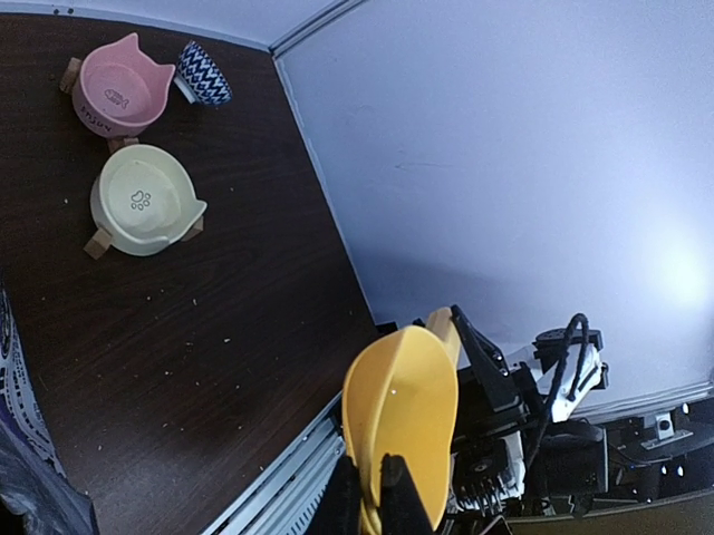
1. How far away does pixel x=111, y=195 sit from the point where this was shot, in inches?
13.6in, roughly.
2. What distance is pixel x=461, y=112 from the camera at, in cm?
I'd estimate 65.9cm.
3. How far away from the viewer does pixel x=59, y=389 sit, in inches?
Maybe 10.7in.
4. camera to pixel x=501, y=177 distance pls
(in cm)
It's 66.7cm away.
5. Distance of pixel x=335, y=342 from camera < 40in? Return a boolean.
true
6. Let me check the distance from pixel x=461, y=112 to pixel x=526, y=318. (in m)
I'd say 0.434m.
